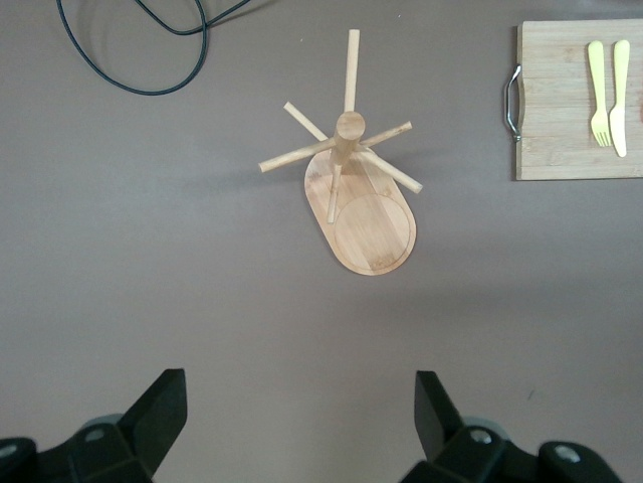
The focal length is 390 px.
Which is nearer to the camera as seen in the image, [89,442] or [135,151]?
[89,442]

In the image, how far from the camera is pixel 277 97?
605 millimetres

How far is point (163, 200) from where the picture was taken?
0.613 metres

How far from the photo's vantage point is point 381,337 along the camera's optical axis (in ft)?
2.093

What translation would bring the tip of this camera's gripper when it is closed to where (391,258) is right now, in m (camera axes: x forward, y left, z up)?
(0.455, -0.116, 0.043)

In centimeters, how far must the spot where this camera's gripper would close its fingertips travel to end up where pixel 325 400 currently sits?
51.8

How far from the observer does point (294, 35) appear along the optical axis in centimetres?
59.9

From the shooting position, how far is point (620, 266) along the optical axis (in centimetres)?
63.7

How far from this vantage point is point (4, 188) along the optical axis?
1.982 feet

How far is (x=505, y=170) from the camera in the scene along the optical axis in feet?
2.038

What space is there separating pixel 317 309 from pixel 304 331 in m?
0.042

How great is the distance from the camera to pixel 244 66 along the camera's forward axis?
601mm

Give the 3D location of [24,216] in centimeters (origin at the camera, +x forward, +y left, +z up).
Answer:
(60.8, 47.3, 4.6)

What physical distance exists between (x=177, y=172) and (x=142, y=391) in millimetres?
362

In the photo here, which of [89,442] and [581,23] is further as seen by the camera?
[581,23]

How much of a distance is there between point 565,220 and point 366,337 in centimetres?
37.6

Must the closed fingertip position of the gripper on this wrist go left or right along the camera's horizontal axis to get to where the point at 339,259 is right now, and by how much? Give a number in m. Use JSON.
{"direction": "right", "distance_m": 0.033}

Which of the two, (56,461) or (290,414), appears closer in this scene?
(56,461)

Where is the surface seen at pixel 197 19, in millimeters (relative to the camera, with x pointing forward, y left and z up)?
(593, 195, 347)

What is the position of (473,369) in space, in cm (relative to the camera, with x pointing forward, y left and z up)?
(64.5, -24.8, -20.6)

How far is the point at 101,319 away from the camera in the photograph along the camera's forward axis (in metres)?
0.624

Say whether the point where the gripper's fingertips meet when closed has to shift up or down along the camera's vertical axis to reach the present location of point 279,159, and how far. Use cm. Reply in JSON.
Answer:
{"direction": "up", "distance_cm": 14.2}

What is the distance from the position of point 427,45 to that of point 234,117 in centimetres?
32.1

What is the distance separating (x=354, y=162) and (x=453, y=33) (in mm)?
254

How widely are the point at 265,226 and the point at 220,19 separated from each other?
0.325m
